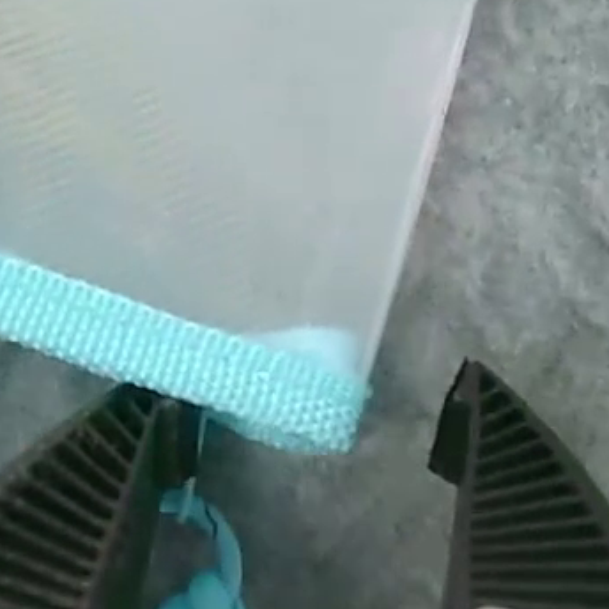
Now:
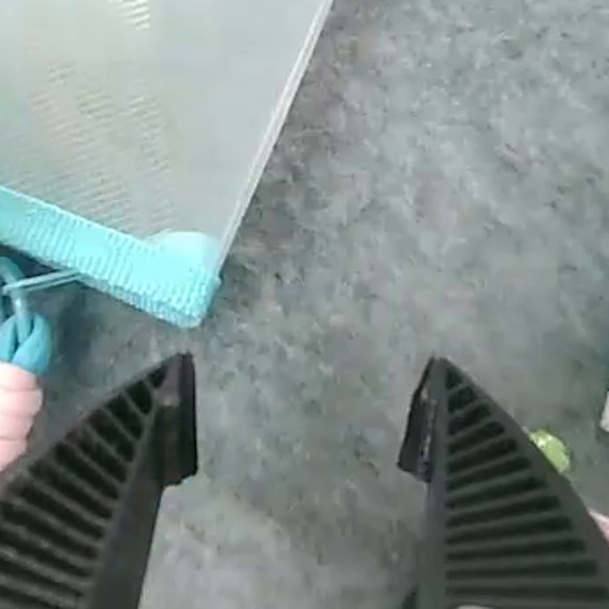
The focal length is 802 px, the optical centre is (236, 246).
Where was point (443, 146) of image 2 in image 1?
[521, 208]
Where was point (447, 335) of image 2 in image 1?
hidden
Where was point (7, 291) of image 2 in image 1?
moved
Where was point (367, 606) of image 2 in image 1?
out of view
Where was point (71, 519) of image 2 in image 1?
on the gripper
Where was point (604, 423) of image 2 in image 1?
out of view
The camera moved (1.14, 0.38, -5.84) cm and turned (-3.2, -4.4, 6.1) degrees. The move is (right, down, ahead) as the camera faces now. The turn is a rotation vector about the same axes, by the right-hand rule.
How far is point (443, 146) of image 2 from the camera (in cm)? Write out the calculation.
Match in image 1: (521, 208)
Lens distortion: small
Corrected for the turn = (521, 208) rotated by (3.2, 4.4, -6.1) degrees = (586, 127)
Shift in x = 586 - 443 = 143 px
Pixels from centre = 586 - 236 = 350 px
Depth = (focal length * move right - pixels from centre * move ahead) / shift = (802 * 1.14 - 350 * (-5.84)) / 143 = (914.28 - (-2044)) / 143 = 2958.28 / 143 = 20.7 cm
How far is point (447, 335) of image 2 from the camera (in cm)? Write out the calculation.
Match in image 1: hidden, so can't triangulate
Depth by eye ≈ 19.8 cm
